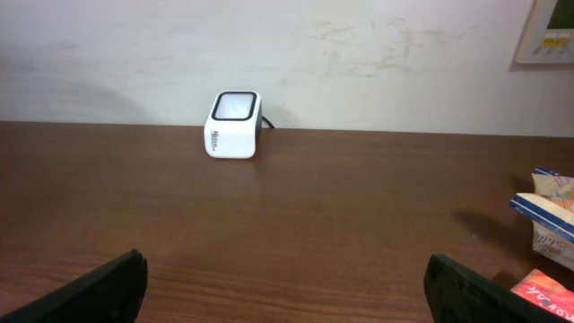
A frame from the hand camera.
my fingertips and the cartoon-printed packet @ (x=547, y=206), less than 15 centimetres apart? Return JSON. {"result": false}
